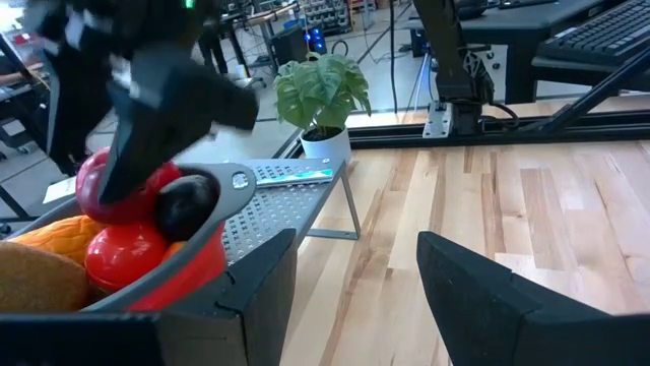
Query: How much approach distance remains between the fingertips and the kiwi at (x=44, y=281)? Tell me briefly.
Result: 6.9 cm from the fingertips.
Query: Up or down, in the image from the gripper's camera, to point the fingers at the kiwi at (x=44, y=281)? Answer in a sentence.
Result: The answer is down.
Query: The kiwi at (x=44, y=281) sideways from the fingers: how far? Reply in plain English.
Result: 18.3 cm to the left to line up with the kiwi at (x=44, y=281).
